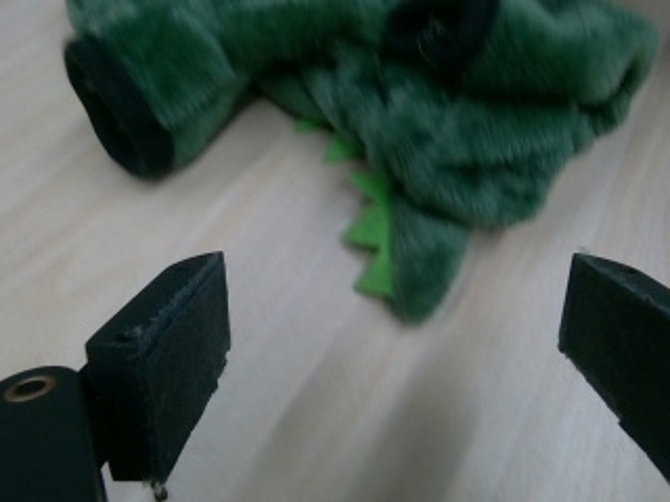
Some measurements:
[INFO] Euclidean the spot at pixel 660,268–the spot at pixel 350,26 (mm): 134
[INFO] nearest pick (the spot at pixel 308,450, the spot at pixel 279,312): spot at pixel 308,450
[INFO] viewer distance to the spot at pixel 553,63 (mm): 122
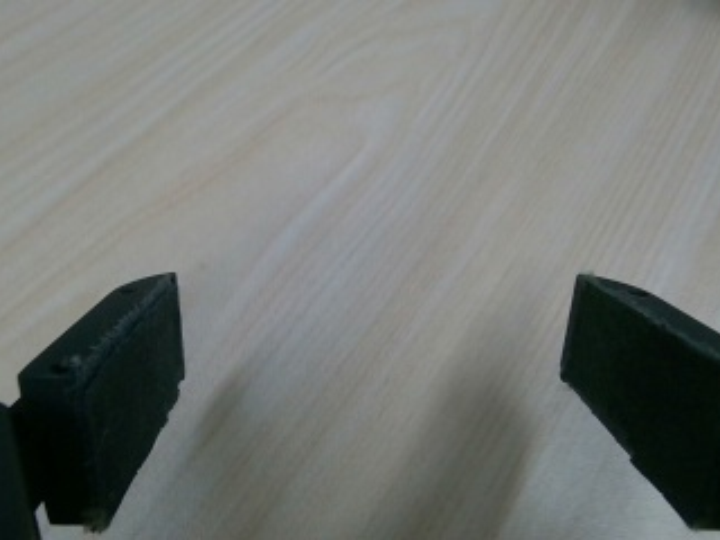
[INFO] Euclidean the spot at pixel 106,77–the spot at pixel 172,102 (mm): 28
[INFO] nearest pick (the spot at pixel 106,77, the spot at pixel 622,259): spot at pixel 622,259
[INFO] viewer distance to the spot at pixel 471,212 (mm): 140
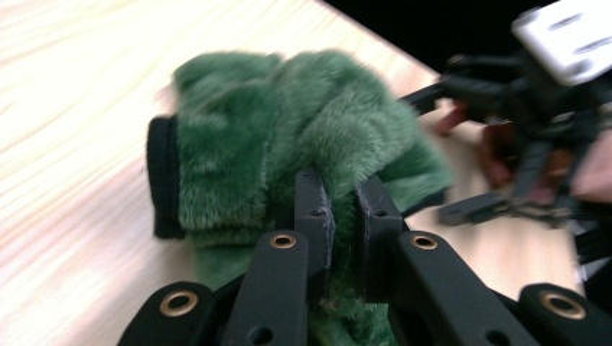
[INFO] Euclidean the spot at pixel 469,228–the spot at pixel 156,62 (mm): 261
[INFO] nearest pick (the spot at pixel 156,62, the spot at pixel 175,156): spot at pixel 175,156
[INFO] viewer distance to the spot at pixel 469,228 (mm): 238
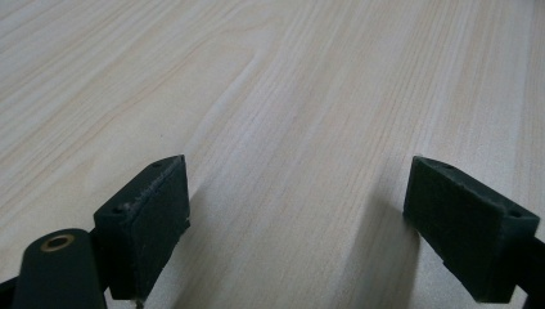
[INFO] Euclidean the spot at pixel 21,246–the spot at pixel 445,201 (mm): 137
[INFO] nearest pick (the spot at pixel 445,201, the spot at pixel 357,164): spot at pixel 445,201
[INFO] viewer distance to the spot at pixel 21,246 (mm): 97
